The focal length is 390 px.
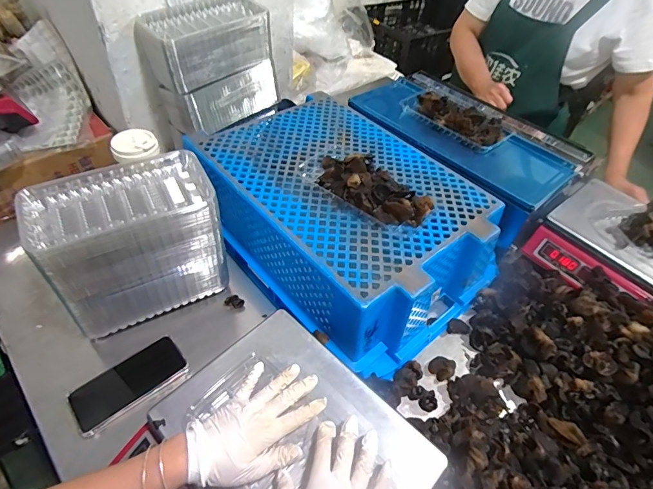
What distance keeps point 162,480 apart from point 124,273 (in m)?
0.299

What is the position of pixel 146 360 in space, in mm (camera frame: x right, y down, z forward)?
(-284, 183, 617)

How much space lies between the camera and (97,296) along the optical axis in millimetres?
569

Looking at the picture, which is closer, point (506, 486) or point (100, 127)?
point (506, 486)

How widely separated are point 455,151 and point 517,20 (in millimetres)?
506

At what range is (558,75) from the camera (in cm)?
102.1

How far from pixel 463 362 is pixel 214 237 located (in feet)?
1.533

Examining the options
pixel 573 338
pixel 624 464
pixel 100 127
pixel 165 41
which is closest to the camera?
pixel 624 464

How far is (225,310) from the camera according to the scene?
0.711 meters

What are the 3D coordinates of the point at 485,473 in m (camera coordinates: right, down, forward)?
(0.194, 0.280, 0.480)

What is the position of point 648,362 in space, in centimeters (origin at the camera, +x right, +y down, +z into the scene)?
(47.1, 17.3, 57.5)

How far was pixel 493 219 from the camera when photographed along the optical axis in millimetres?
695

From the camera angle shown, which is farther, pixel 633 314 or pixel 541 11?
pixel 541 11

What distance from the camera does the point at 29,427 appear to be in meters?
0.708

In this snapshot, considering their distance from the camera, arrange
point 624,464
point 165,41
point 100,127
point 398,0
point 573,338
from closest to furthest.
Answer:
point 624,464 < point 573,338 < point 165,41 < point 100,127 < point 398,0

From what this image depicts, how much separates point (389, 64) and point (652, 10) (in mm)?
796

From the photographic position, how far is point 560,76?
1026 mm

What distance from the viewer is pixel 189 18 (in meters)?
0.821

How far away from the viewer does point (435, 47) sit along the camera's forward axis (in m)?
1.560

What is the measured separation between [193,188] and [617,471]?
709 millimetres

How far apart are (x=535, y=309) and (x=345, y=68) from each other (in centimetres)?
103.5

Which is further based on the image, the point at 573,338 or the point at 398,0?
the point at 398,0

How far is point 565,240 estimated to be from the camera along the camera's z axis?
2.546 ft
